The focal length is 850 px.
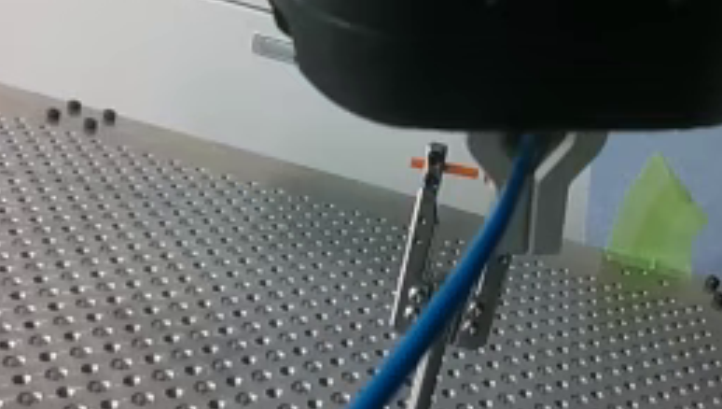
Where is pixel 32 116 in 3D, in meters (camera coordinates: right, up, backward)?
(-0.250, 0.068, -0.690)

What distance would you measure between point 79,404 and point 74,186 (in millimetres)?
238

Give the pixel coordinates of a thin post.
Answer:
[412, 306]

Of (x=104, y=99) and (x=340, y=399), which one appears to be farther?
(x=104, y=99)

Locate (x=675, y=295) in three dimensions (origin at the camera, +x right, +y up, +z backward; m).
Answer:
(0.238, -0.069, -0.622)

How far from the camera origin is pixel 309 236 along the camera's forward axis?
23.06 inches

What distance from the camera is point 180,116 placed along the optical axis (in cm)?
123.1

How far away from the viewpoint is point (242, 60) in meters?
1.185

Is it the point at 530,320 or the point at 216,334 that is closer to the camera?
the point at 216,334

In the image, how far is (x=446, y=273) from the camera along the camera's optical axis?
569 millimetres

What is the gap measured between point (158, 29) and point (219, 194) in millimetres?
639

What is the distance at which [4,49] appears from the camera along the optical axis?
1.245 meters

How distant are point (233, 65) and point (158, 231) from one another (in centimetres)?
67.3

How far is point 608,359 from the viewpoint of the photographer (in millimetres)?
509

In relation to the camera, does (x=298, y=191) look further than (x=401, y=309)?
Yes

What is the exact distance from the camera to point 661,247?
662 mm

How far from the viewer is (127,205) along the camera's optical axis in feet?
1.895

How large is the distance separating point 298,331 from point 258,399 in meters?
0.067
